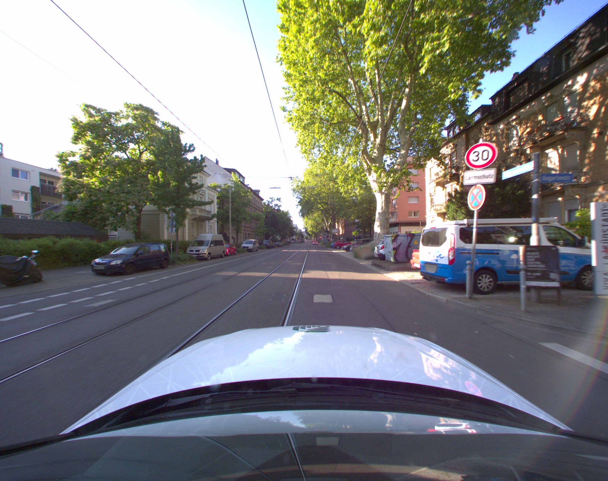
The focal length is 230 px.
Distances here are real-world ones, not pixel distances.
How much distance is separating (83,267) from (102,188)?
633 cm

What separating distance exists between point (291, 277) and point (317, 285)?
1880 mm

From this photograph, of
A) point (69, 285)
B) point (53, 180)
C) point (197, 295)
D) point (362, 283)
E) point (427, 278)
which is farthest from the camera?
point (53, 180)

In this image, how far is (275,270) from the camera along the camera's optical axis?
1194 cm

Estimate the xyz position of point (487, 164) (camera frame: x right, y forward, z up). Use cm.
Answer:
(420, 534, 172)

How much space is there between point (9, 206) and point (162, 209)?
78.8 ft

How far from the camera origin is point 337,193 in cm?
4973

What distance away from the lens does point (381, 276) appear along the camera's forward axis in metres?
9.81

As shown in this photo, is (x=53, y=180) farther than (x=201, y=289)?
Yes

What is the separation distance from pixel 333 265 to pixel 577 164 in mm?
17360

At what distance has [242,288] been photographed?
24.3ft

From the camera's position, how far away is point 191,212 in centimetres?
2952

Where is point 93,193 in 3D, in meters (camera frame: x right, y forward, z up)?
(-15.05, 15.95, 3.12)

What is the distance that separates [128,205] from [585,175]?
101 feet

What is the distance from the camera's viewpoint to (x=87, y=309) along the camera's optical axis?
5.29m

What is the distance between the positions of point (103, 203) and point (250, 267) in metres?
14.2

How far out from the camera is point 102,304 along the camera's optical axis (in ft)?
18.7

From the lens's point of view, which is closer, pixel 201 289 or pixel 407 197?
pixel 201 289

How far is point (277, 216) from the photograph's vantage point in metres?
62.4

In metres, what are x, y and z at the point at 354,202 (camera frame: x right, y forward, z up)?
(9.59, 46.90, 7.47)

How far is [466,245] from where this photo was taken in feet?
20.7

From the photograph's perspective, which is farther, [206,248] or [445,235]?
[206,248]

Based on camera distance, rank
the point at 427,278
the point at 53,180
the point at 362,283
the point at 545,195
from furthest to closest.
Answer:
the point at 53,180
the point at 545,195
the point at 362,283
the point at 427,278
